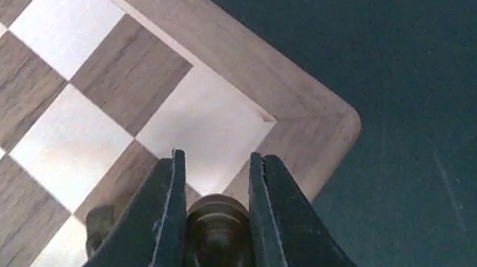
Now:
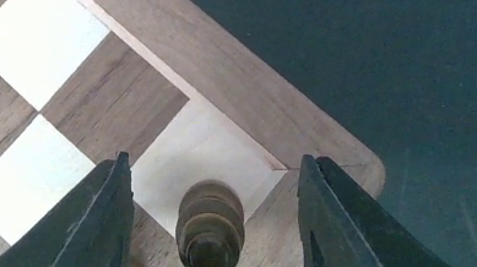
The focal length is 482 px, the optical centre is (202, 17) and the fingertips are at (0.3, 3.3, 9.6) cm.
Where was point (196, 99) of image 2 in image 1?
[198, 66]
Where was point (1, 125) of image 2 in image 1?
[38, 93]
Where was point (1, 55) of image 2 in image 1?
[37, 37]
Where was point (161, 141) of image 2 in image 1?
[170, 101]
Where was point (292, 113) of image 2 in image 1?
[279, 74]
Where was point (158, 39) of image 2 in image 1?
[166, 18]
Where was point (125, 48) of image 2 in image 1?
[138, 26]
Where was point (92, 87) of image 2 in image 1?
[112, 59]
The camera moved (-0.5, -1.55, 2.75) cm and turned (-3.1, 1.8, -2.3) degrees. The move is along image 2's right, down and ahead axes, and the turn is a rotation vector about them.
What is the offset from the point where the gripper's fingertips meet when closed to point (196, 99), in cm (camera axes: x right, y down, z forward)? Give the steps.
In image 1: (198, 66)
Lens distortion: small
Without the rotation = (198, 66) rotated by (3.1, -1.8, 2.3) degrees = (181, 39)
Shift in y = 39 - 99 = -60 px
Pixels from centre = 39 - 17 = 22 px
Depth = (focal length * move down - pixels from centre * move ahead) / shift = (482 * (-1.55) - 22 * 2.75) / (-60) = (-747.1 - 60.5) / (-60) = -807.6 / (-60) = 13.5 cm
Right of the camera = (x - centre x) * depth / focal length = (196 - 202) * 13.5 / 482 = -0.2 cm
Down from the camera = (y - centre y) * depth / focal length = (99 - 17) * 13.5 / 482 = 2.3 cm
Offset = (right, down, depth) - fingertips = (-0.2, 2.3, 13.5) - (0.3, 3.3, 9.6) = (-0.5, -1.0, 3.9) cm
Between the fingers? no
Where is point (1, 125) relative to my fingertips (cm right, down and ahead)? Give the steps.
In image 1: (38, 93)
Lens distortion: small
Without the rotation = (38, 93) rotated by (3.1, -1.8, 2.3) degrees = (20, 60)
Shift in y = 60 - 125 = -65 px
Pixels from centre = 60 - 17 = 43 px
Depth = (focal length * move down - pixels from centre * move ahead) / shift = (482 * (-1.55) - 43 * 2.75) / (-65) = (-747.1 - 118.25) / (-65) = -865.35 / (-65) = 13.3 cm
Right of the camera = (x - centre x) * depth / focal length = (1 - 202) * 13.3 / 482 = -5.5 cm
Down from the camera = (y - centre y) * depth / focal length = (125 - 17) * 13.3 / 482 = 3.0 cm
Offset = (right, down, depth) - fingertips = (-5.5, 3.0, 13.3) - (0.3, 3.3, 9.6) = (-5.8, -0.3, 3.7) cm
Between the fingers? no
